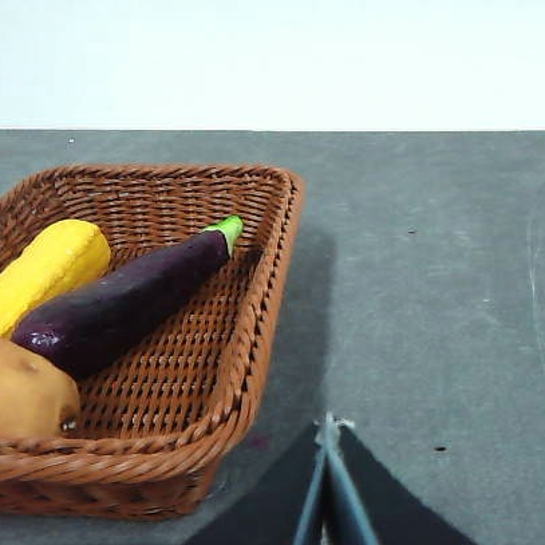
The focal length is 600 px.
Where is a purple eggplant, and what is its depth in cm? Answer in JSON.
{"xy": [83, 328], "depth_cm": 29.4}
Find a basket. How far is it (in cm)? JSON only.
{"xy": [176, 402], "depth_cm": 30.6}
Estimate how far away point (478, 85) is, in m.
0.685
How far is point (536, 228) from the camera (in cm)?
49.5
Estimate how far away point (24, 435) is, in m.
0.237
